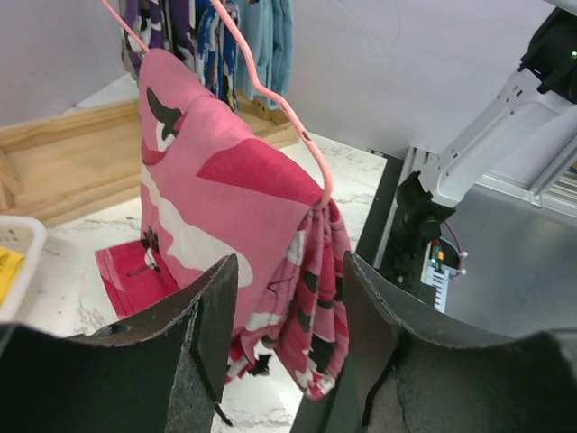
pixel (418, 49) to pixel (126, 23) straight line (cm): 53
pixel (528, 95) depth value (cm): 40
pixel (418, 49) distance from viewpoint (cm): 70
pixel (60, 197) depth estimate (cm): 57
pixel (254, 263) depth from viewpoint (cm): 22
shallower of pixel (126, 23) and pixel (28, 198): pixel (126, 23)
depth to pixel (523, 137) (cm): 43
